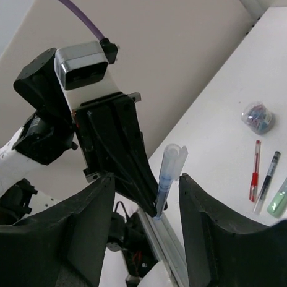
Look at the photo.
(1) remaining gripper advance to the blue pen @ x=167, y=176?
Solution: 0.5 inches
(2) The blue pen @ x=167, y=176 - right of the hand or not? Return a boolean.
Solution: true
